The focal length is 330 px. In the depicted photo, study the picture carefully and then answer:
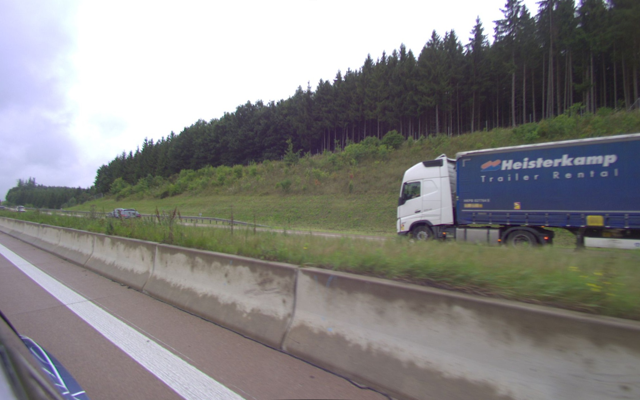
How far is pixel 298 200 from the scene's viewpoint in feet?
139

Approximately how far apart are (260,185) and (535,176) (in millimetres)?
46119

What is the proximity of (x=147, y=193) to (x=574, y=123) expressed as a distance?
78.1m

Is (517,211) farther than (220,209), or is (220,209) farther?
(220,209)

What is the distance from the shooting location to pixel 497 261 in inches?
123

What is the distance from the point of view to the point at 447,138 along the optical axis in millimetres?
45044

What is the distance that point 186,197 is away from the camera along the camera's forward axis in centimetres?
6701

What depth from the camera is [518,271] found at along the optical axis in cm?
263

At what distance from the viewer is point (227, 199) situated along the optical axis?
54.5 metres

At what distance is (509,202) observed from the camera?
40.8 feet

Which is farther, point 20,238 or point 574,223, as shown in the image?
point 20,238

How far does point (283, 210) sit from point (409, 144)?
21.1 meters

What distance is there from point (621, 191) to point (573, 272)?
11.1 metres

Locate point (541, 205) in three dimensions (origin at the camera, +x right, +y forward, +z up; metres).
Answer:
(8.00, 11.76, -0.22)

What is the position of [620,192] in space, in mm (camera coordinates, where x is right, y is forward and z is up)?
(9556, 10402, 183)

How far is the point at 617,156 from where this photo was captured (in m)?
10.5

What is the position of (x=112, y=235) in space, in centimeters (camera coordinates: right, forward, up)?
(-467, 766, -81)

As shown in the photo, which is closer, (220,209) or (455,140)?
(455,140)

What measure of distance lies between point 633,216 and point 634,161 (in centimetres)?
167

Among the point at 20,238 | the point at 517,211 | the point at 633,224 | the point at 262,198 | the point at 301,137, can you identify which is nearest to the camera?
the point at 633,224

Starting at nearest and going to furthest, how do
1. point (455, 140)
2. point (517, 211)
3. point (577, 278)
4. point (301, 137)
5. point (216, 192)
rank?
point (577, 278)
point (517, 211)
point (455, 140)
point (216, 192)
point (301, 137)

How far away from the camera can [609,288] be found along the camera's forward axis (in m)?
2.01

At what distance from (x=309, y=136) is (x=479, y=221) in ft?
200
